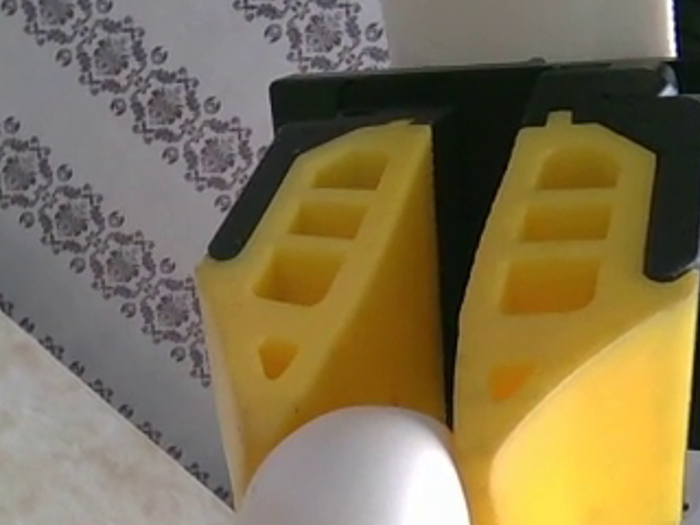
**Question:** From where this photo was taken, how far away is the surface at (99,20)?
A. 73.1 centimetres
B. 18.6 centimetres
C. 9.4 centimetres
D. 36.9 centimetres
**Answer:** A. 73.1 centimetres

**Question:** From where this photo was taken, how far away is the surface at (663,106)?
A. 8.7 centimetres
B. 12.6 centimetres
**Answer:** B. 12.6 centimetres

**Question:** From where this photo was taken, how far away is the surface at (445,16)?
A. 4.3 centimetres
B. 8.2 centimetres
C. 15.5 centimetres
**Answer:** C. 15.5 centimetres

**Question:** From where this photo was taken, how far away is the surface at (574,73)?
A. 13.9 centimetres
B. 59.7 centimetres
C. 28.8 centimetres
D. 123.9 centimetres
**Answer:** A. 13.9 centimetres

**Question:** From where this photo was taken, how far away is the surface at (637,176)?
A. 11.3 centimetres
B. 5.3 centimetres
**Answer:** A. 11.3 centimetres

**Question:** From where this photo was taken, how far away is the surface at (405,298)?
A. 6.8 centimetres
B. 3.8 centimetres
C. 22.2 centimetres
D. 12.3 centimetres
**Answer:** D. 12.3 centimetres

